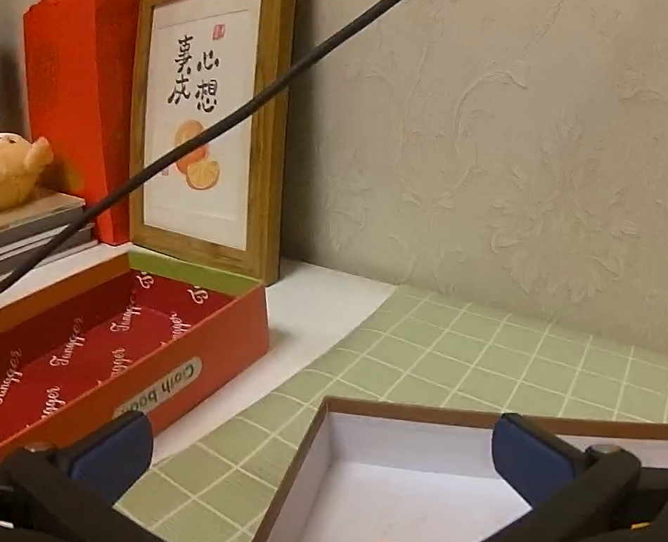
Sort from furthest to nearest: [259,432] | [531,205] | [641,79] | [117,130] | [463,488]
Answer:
[117,130] > [531,205] > [641,79] > [259,432] > [463,488]

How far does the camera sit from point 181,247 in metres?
0.609

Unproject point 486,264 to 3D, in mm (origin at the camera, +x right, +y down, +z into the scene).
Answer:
(146, -7, 485)

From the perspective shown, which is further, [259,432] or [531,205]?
[531,205]

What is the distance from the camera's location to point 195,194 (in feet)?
1.897

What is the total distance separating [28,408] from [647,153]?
52.6 centimetres

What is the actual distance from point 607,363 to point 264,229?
34.0 cm

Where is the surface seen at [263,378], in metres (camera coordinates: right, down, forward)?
(-0.053, 0.080, 0.382)

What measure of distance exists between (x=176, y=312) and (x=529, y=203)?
0.332 meters

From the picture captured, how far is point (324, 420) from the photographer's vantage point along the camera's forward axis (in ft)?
0.915

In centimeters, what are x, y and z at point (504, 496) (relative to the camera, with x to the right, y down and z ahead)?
(9.5, 12.4, 26.0)

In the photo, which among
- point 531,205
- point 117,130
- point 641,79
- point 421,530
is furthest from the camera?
point 117,130

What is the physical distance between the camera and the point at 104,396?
0.890 ft

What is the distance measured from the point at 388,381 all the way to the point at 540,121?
25.4 centimetres

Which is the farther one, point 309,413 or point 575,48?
point 575,48

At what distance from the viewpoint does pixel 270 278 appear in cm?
53.3

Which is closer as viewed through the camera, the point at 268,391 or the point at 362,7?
the point at 268,391

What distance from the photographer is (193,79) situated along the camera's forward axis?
0.551 meters

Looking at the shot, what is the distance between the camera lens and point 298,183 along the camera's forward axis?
0.585 m

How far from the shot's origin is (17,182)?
24.59 inches

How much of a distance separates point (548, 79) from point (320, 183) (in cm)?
26.9

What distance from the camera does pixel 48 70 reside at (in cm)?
64.6
